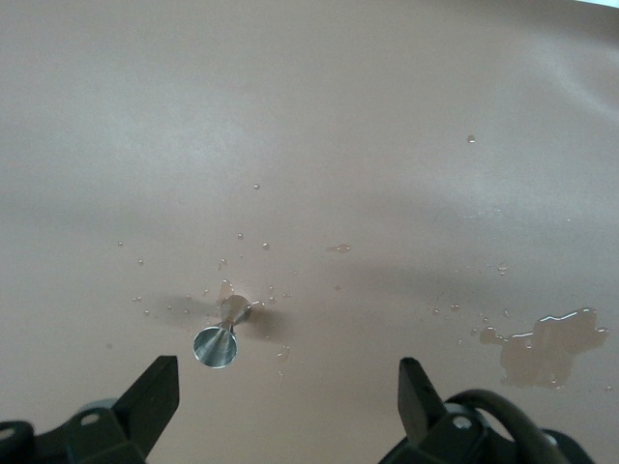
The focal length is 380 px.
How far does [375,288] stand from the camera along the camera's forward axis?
1.683 feet

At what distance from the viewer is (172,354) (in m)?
0.53

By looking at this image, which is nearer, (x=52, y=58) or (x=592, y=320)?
(x=52, y=58)

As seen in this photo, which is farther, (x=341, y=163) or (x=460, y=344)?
(x=460, y=344)

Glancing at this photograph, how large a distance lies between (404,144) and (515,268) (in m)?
0.23

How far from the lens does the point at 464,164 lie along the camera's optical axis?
0.48m

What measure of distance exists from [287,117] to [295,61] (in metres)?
0.07

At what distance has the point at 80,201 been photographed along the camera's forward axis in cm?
49.2

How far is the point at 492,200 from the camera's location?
1.619 ft

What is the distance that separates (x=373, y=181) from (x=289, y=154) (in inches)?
4.51

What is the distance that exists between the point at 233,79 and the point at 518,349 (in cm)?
53.4

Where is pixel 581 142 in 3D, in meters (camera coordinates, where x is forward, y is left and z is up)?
(0.481, -0.349, 0.121)

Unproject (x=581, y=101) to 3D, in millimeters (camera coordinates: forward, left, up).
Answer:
(472, -342, 172)

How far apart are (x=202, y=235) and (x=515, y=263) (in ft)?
1.39

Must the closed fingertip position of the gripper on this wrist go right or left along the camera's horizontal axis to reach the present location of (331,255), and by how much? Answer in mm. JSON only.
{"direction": "right", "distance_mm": 35}

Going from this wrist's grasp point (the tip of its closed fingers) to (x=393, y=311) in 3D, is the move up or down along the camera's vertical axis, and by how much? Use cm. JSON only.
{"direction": "down", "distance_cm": 4.3}

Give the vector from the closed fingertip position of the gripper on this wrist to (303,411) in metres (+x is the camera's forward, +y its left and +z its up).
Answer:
(0.379, 0.003, -0.193)

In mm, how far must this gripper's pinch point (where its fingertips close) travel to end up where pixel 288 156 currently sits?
359

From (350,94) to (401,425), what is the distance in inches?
18.59

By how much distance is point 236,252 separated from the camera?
1.654 ft

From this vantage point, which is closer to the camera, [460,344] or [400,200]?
[400,200]

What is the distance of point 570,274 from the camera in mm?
511

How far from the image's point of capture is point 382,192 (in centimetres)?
49.1

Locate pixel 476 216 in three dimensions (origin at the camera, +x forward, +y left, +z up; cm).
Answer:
(49.7, -21.8, 2.7)

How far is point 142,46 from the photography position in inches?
18.11
